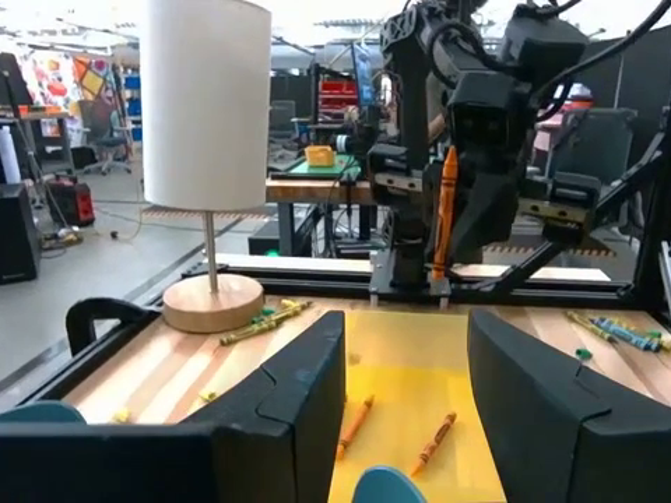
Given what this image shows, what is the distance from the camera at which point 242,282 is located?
719 millimetres

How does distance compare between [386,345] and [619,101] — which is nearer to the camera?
[386,345]

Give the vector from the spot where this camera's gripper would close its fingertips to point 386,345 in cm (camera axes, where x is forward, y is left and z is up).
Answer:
(46.8, -4.8, -10.1)

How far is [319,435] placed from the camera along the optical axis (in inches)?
2.84

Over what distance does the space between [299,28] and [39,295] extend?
3.780 metres

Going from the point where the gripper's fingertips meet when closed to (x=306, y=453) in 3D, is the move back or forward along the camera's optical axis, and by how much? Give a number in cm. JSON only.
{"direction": "back", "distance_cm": 4.5}

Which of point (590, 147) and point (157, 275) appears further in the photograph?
point (157, 275)

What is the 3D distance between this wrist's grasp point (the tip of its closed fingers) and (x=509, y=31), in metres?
0.343

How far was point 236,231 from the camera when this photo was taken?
3.691 metres

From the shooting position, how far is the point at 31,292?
120.27 inches

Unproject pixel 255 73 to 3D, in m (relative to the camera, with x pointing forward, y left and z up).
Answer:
(0.546, 0.094, 0.211)

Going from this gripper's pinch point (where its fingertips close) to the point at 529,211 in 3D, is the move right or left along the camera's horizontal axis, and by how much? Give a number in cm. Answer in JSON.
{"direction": "right", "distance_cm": 13.7}

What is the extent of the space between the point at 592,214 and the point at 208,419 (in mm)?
341

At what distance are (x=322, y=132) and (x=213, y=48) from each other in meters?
2.588

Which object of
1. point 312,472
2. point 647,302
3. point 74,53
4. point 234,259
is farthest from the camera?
point 74,53

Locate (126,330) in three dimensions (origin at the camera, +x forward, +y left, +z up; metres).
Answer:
(0.621, 0.277, -0.105)

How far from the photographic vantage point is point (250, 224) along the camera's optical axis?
3901 mm

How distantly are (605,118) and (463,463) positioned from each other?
3012mm

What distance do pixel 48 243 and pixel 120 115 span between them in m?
2.439

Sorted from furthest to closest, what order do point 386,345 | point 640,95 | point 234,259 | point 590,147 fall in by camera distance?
point 640,95 > point 590,147 > point 234,259 > point 386,345

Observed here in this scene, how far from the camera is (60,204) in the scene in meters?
4.222

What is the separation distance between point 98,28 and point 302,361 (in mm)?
6257

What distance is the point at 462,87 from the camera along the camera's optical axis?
13.07 inches

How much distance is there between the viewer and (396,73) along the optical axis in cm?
62.5

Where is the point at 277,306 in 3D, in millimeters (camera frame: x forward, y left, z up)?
(705, 88, -85)

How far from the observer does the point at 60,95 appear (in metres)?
5.286

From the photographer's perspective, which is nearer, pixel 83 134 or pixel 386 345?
pixel 386 345
